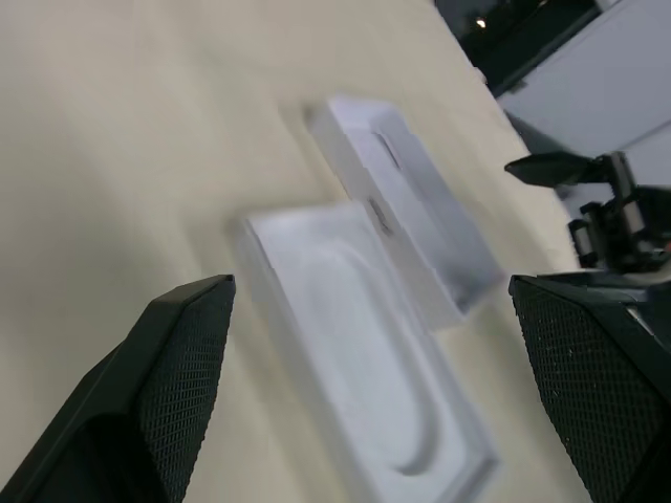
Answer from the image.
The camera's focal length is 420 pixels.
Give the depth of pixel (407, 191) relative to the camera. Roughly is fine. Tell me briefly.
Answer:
The depth is 36 centimetres.
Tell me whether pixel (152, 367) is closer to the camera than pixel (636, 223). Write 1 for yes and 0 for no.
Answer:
1
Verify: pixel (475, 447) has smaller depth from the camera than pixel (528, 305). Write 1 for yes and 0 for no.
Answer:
0
